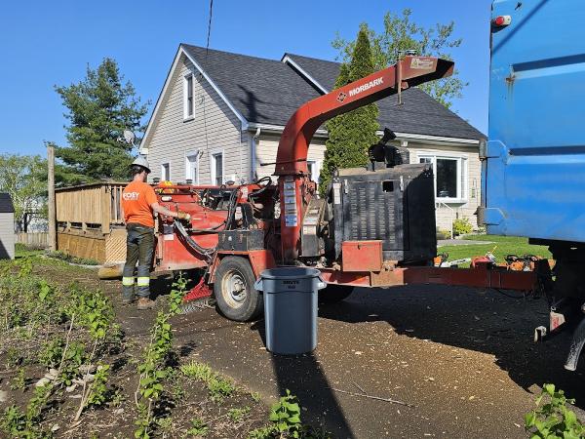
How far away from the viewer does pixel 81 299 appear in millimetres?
4762

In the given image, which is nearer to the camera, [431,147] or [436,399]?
[436,399]

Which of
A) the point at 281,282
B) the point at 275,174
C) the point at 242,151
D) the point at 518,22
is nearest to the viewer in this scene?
the point at 518,22

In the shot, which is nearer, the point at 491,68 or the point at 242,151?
the point at 491,68

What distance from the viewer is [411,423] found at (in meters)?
3.84

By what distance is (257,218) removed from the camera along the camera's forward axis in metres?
7.80

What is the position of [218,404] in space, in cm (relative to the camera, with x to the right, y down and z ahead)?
(-56, 141, 410)

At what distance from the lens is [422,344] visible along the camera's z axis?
19.1ft

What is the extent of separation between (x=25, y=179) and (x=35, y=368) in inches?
1489

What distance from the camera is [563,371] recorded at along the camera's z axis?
4.81 meters

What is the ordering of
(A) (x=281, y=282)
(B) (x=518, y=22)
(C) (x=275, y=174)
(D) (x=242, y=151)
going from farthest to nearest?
(D) (x=242, y=151)
(C) (x=275, y=174)
(A) (x=281, y=282)
(B) (x=518, y=22)

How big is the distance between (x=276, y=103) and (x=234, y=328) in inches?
433

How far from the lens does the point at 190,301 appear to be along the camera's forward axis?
759 cm

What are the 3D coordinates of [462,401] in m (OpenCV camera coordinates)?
(1.35, 1.44, 4.25)

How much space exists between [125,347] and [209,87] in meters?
12.9

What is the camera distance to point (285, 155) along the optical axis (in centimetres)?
690

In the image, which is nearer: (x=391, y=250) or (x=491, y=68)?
(x=491, y=68)

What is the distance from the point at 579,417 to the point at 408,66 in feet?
11.8

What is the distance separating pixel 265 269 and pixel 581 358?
343 centimetres

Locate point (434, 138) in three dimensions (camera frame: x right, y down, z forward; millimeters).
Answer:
(4797, -2753, 18094)

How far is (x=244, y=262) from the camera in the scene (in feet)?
22.7

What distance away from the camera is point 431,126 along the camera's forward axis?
18922mm

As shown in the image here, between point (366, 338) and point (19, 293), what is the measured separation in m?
5.51
